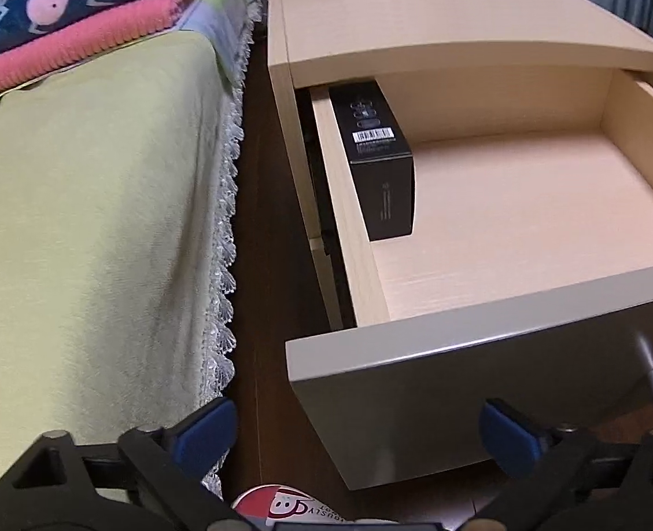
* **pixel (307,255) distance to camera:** 78.9 cm
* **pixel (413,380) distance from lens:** 14.0 cm
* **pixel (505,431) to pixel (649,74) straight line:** 42.4 cm
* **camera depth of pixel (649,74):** 31.6 cm
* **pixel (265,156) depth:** 102.2 cm
